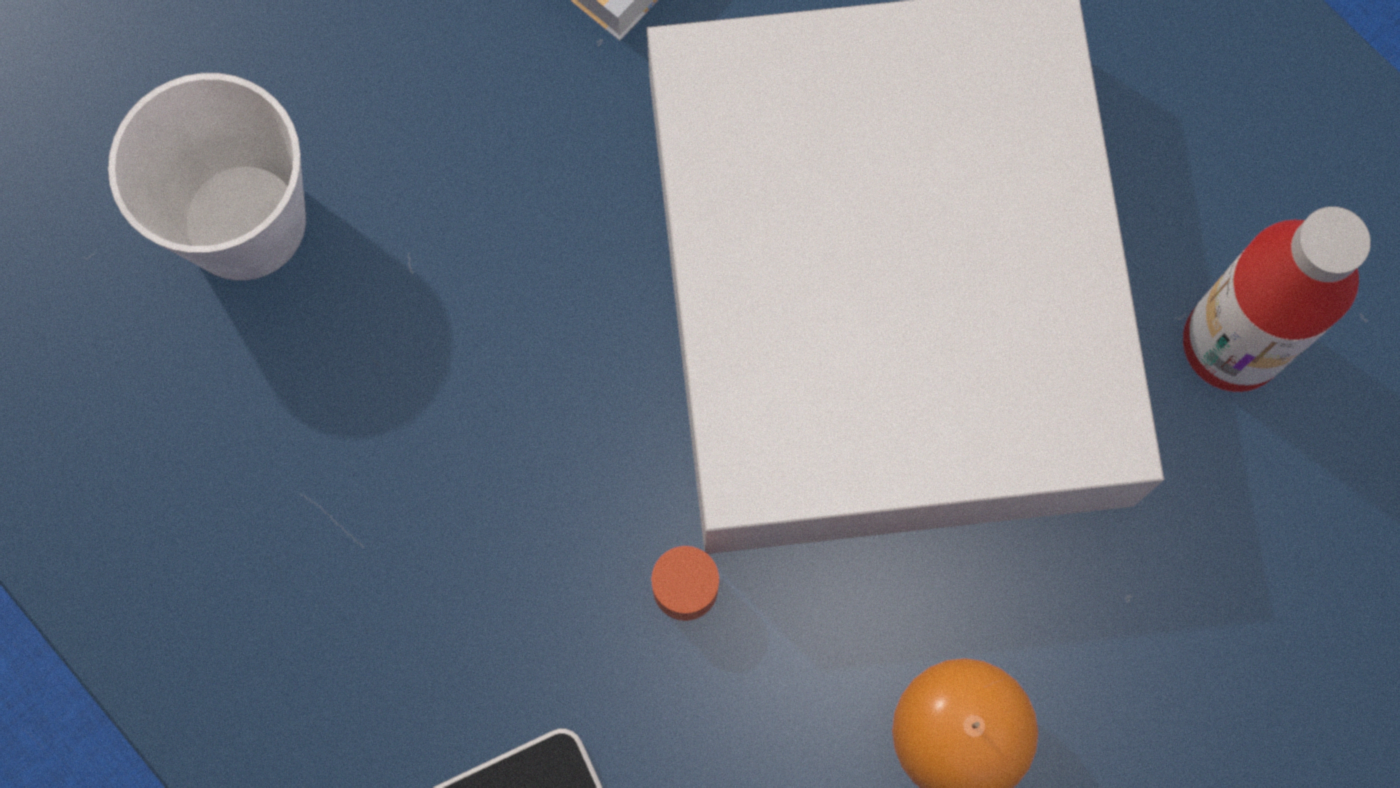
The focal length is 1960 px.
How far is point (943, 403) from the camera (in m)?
0.923
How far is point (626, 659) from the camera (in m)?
0.959
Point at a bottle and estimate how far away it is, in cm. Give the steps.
Pixel: (1276, 299)
Endpoints: (1239, 257), (1318, 336)
Apparent span = √((1318 - 1239)² + (336 - 257)²) = 112 px
Physical span ≈ 5.0 cm
Distance from the camera = focal length × physical span / apparent span = 1960 × 5.0 / 112 = 87.5 cm
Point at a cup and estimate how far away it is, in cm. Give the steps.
Pixel: (212, 174)
Endpoints: (124, 119), (305, 217)
Apparent span = √((305 - 124)² + (217 - 119)²) = 206 px
Physical span ≈ 9.7 cm
Distance from the camera = focal length × physical span / apparent span = 1960 × 9.7 / 206 = 92.3 cm
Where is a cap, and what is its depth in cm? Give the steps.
Pixel: (685, 583)
Endpoints: (685, 546), (685, 620)
Apparent span = 620 - 546 = 74 px
Physical span ≈ 3.5 cm
Distance from the camera = focal length × physical span / apparent span = 1960 × 3.5 / 74 = 92.7 cm
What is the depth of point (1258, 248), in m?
0.885
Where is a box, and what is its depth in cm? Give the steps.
Pixel: (897, 271)
Endpoints: (675, 292), (1121, 240)
Apparent span = √((1121 - 675)² + (292 - 240)²) = 449 px
Physical span ≈ 21.6 cm
Distance from the camera = focal length × physical span / apparent span = 1960 × 21.6 / 449 = 94.3 cm
